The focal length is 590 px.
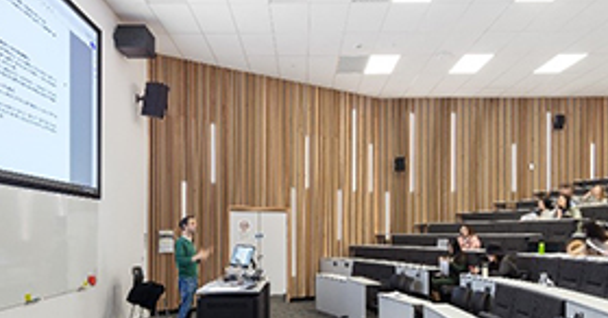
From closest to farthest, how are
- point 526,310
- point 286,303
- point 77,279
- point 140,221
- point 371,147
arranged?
point 526,310, point 77,279, point 140,221, point 286,303, point 371,147

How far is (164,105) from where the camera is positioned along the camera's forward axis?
25.9ft

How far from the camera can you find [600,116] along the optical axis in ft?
40.0

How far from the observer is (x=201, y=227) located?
939 centimetres

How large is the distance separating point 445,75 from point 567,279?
5.62 m

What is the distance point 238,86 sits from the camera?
33.0 ft

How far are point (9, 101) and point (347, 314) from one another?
194 inches

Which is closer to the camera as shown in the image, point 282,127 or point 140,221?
point 140,221

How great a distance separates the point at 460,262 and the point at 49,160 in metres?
4.89

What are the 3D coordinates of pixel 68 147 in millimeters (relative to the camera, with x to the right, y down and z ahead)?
(-2087, -71, 5668)

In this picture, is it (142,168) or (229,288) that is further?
(142,168)

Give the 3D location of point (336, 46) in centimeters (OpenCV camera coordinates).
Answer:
(51, -156, 872)

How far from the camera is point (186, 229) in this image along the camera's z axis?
6.89 m

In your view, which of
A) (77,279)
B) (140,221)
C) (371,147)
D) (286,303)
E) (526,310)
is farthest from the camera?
(371,147)

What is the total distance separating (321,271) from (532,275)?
499 cm

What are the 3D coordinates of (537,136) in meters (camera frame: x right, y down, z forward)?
(4.93, -0.46, 12.18)

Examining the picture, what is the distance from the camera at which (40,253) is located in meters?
5.05

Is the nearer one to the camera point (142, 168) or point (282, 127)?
point (142, 168)

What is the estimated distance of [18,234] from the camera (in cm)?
467

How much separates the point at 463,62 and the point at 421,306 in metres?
5.24

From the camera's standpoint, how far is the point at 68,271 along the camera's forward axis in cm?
562

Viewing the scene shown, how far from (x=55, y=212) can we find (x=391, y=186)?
25.1 feet

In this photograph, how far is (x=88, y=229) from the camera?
6.10 meters
